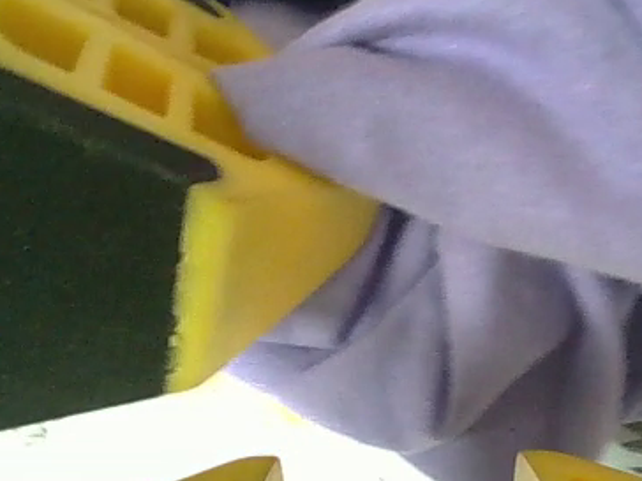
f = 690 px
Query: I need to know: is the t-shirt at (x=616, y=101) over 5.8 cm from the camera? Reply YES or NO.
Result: YES.
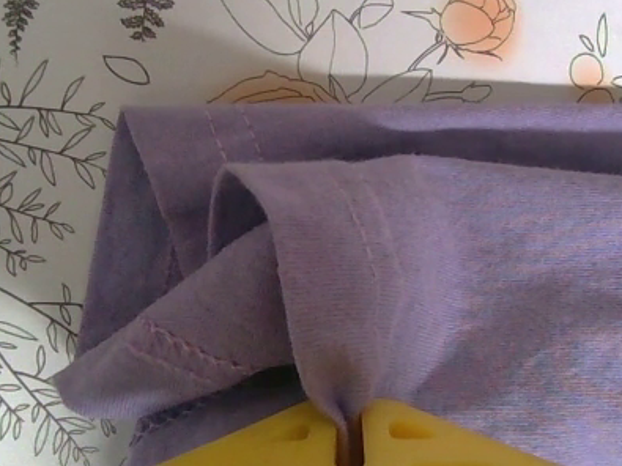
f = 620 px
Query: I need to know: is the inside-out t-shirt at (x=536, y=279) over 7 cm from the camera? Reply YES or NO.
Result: YES.
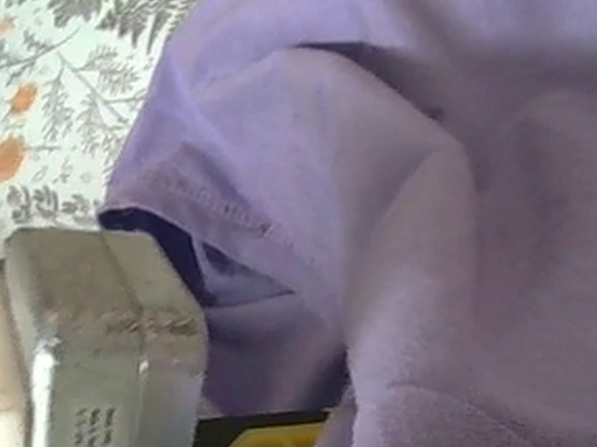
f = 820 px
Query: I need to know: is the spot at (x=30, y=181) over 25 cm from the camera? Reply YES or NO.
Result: YES.
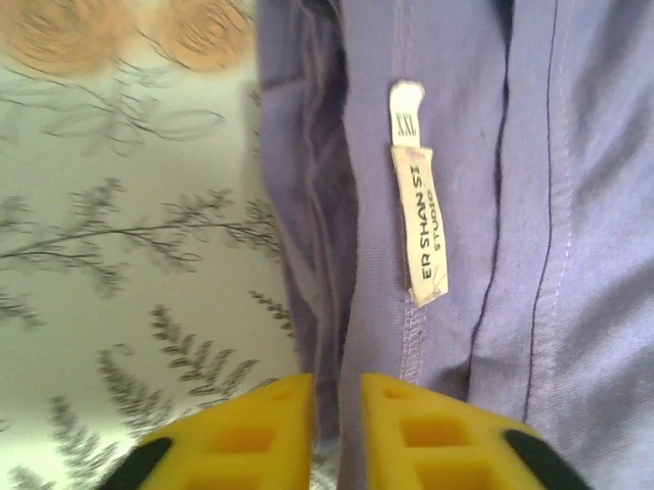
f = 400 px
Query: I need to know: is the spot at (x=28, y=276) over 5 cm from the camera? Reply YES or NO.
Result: YES.
